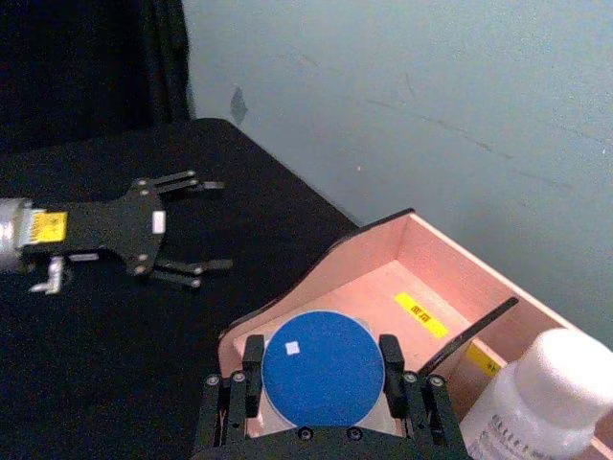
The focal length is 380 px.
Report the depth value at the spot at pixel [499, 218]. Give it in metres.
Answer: Roughly 0.362 m.
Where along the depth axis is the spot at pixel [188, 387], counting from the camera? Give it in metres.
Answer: Roughly 0.334 m.
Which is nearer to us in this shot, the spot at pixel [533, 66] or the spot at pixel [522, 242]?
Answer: The spot at pixel [533, 66].
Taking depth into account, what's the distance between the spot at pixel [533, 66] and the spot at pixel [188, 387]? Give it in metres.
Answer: Roughly 0.392 m.
